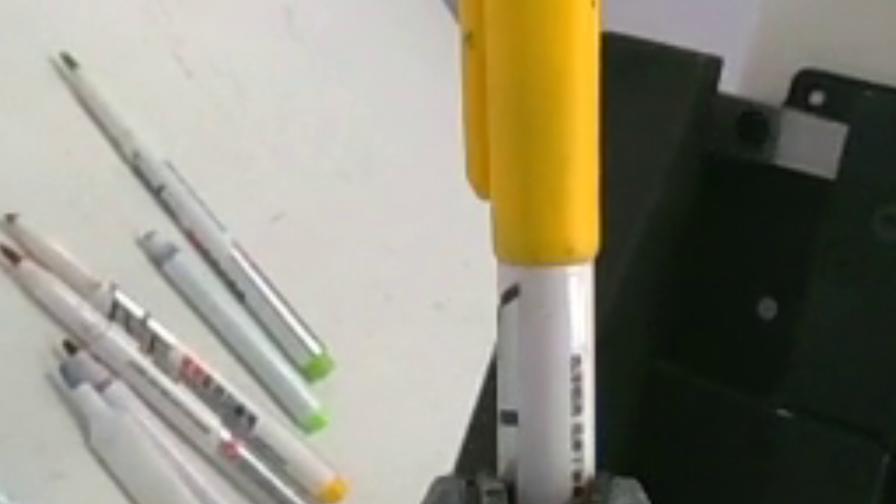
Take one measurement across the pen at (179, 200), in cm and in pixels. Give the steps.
Actual size ≈ 13.5 cm
Opposite edges: (58, 56), (326, 375)
Apparent size = √((326 - 58)² + (375 - 56)²) = 417 px
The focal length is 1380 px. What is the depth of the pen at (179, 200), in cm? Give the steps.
Depth = focal length × actual size / apparent size = 1380 × 13.5 / 417 = 44.7 cm
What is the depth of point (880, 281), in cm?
19.9
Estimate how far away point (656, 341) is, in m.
0.21
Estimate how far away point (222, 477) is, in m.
0.40
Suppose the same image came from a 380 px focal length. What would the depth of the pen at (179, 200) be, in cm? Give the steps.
Depth = focal length × actual size / apparent size = 380 × 13.5 / 417 = 12.3 cm
